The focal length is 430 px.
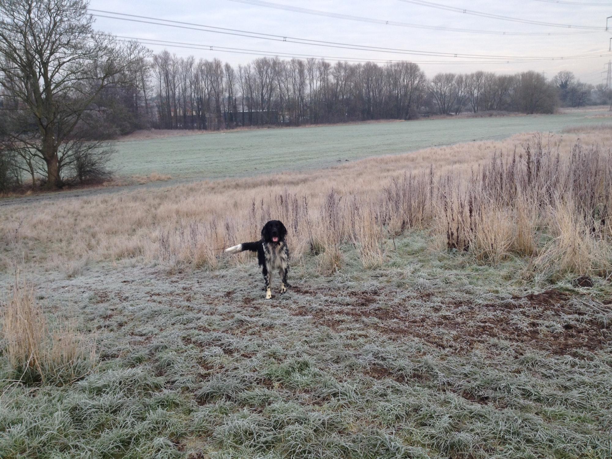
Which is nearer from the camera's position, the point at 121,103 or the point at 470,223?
the point at 470,223

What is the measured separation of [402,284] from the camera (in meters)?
5.12

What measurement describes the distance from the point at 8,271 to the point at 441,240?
833 cm

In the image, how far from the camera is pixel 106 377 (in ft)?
10.5

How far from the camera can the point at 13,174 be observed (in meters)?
22.9

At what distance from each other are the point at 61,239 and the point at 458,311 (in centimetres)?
1150

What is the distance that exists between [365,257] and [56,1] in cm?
2243

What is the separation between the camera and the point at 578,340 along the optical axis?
3496 mm

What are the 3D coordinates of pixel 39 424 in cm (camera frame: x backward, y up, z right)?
(-268, -123, -168)

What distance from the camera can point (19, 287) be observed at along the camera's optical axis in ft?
19.0

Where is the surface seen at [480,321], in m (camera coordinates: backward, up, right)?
(-3.98, -0.86, 1.63)

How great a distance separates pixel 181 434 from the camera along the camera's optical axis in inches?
104

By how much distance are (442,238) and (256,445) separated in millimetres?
4587

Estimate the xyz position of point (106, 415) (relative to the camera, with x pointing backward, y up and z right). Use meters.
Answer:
(-2.80, -1.22, -1.31)

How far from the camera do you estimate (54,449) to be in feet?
8.29

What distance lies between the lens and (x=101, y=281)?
263 inches

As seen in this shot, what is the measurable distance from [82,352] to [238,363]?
50.6 inches

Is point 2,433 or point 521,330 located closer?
point 2,433

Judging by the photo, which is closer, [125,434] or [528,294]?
[125,434]

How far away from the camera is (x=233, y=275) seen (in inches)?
241

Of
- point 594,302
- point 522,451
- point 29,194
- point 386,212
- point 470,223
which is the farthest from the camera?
point 29,194

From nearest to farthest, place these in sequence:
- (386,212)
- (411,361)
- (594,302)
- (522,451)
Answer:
(522,451), (411,361), (594,302), (386,212)

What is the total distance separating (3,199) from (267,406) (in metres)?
23.5
